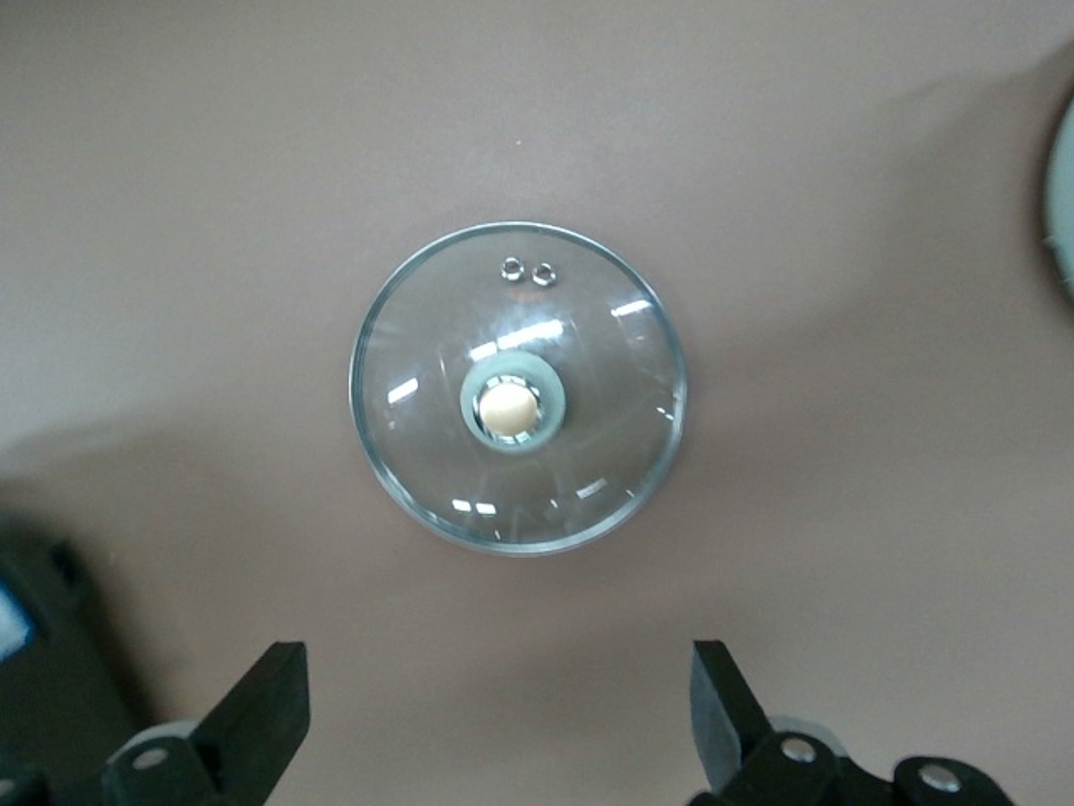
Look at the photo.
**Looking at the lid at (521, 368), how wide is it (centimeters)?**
23.8 centimeters

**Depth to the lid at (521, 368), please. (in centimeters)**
44.2 centimeters

